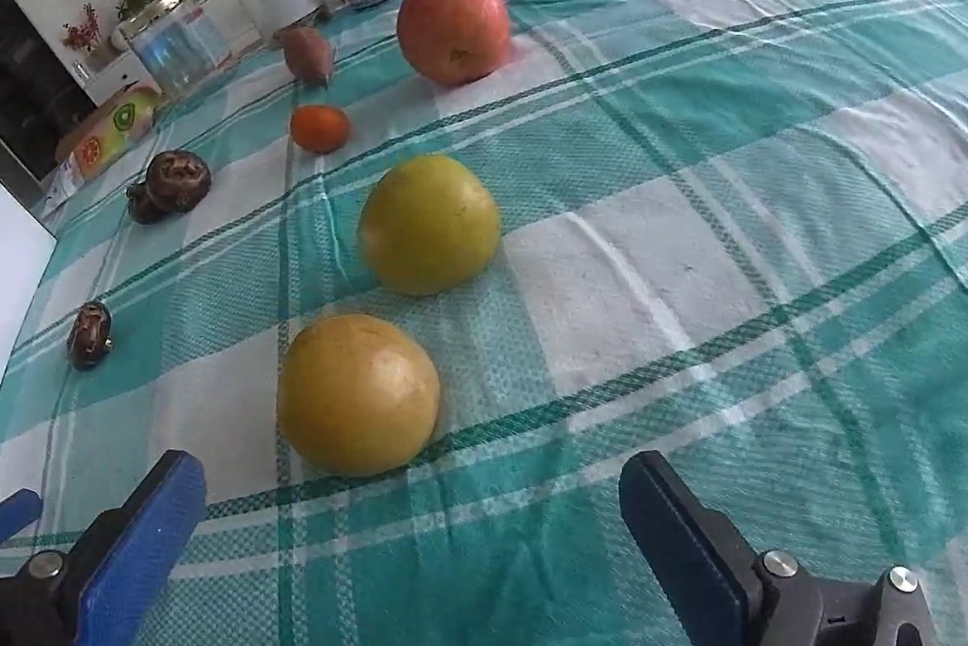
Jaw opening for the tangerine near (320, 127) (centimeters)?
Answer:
3.6 cm
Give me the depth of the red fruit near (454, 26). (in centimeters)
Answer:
24.3 cm
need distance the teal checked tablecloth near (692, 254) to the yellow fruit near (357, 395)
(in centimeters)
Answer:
12.3 cm
